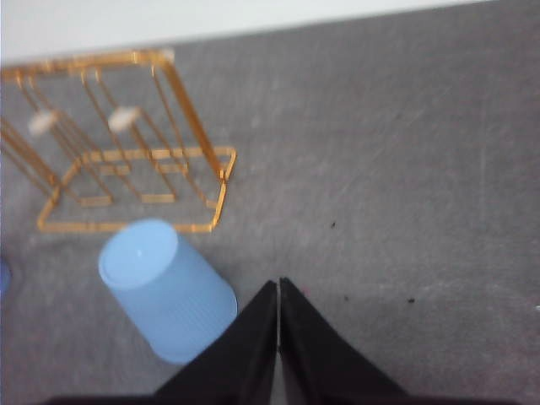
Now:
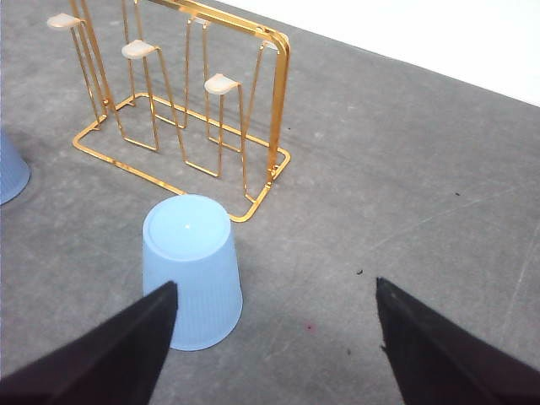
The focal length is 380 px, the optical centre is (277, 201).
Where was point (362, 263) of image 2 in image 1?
[332, 216]
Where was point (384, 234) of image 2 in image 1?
[344, 182]
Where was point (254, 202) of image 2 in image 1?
[216, 207]
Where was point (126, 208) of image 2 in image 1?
hidden
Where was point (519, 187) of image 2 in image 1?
[454, 85]
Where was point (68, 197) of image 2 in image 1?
[50, 275]
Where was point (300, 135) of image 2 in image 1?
[239, 129]
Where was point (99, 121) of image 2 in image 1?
[53, 199]
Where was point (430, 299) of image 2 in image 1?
[404, 220]
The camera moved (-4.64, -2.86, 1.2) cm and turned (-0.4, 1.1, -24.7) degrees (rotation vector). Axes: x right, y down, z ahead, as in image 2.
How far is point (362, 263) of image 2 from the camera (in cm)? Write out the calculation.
Match in image 1: (332, 216)
Lens distortion: small
Corrected for the turn = (332, 216) rotated by (0.4, -1.1, 24.7) degrees = (314, 233)
Parallax in x = 314 - 362 = -48 px
Pixels from centre = 314 - 277 = 37 px
Depth = (focal length * move right - pixels from centre * move ahead) / parallax = (380 * (-4.64) - 37 * 1.2) / (-48) = (-1763.2 - 44.4) / (-48) = -1807.6 / (-48) = 37.7 cm
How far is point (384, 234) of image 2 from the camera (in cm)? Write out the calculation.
Match in image 1: (344, 182)
Lens distortion: small
Corrected for the turn = (344, 182) rotated by (0.4, -1.1, 24.7) degrees = (339, 208)
Parallax in x = 339 - 384 = -45 px
Pixels from centre = 339 - 277 = 62 px
Depth = (focal length * move right - pixels from centre * move ahead) / parallax = (380 * (-4.64) - 62 * 1.2) / (-45) = (-1763.2 - 74.4) / (-45) = -1837.6 / (-45) = 40.8 cm
